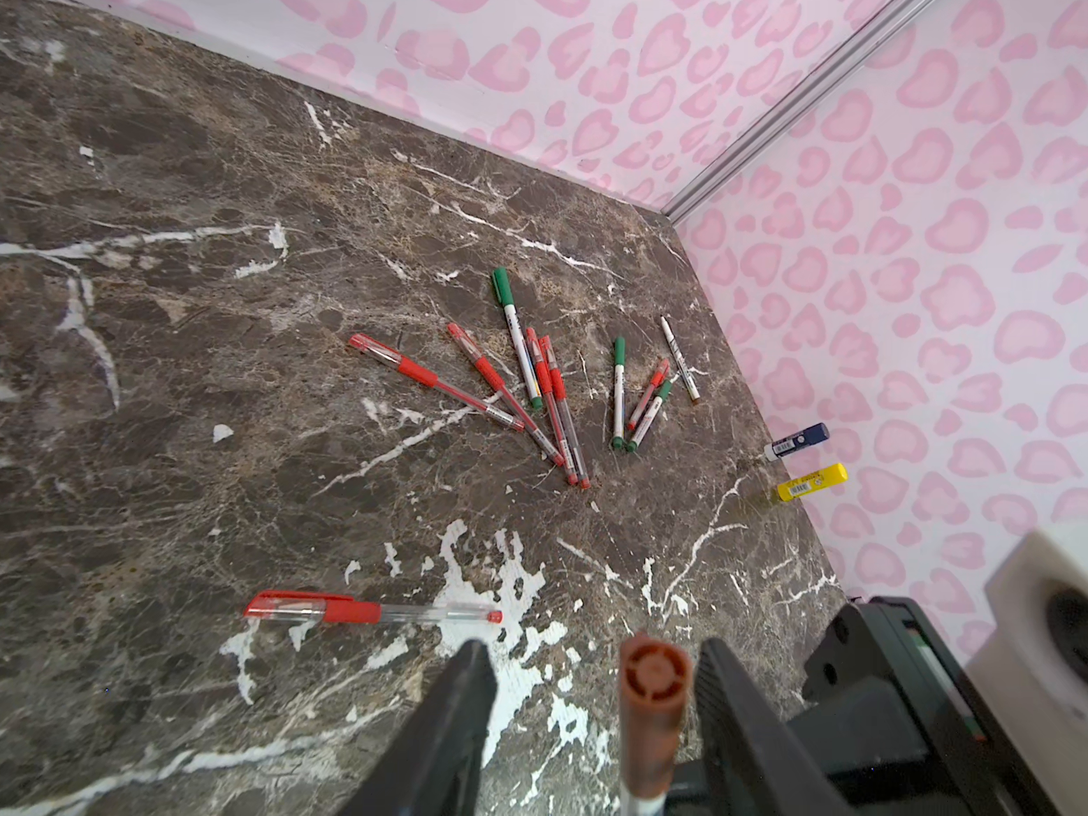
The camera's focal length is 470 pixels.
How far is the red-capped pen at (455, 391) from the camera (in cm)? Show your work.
Real span ~ 14.6 cm
Edges: (352, 336), (522, 428)
Span in pixels = sqrt((522 - 352)**2 + (428 - 336)**2) = 193 px
Distance = focal length * real span / span in pixels = 470 * 14.6 / 193 = 35.6 cm
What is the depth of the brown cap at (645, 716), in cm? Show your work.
Real span ~ 1.1 cm
Edges: (619, 715), (683, 718)
Span in pixels = sqrt((683 - 619)**2 + (718 - 715)**2) = 64 px
Distance = focal length * real span / span in pixels = 470 * 1.1 / 64 = 8.1 cm
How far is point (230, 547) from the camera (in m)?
0.245
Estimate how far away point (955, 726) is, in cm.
13.2
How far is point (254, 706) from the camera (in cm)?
22.7
